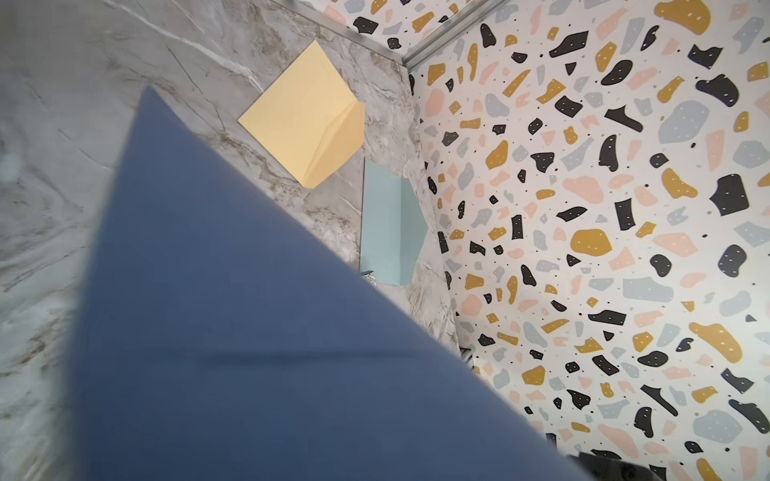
TCP approach distance the envelope located at x=303, y=119: 39 centimetres
the envelope located at x=303, y=119 lateral displacement from the jaws: 12 centimetres left
vertical aim offset for the envelope located at x=303, y=119, gripper frame: 7 centimetres up
